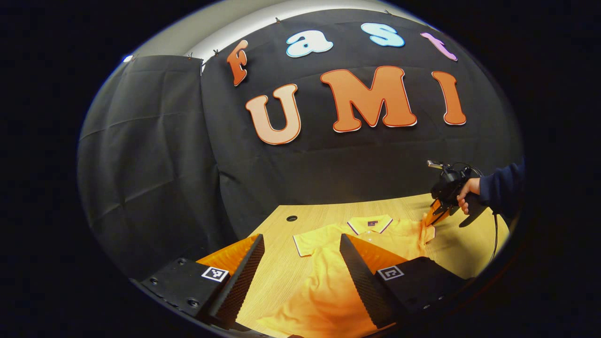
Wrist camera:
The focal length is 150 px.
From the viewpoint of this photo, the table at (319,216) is 66.6 cm away.
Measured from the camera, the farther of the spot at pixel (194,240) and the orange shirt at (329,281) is the spot at pixel (194,240).
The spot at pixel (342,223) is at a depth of 56.7 cm.
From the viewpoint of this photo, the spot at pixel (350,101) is 53.5 cm away.
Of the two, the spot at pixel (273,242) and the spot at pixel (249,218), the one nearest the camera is the spot at pixel (273,242).
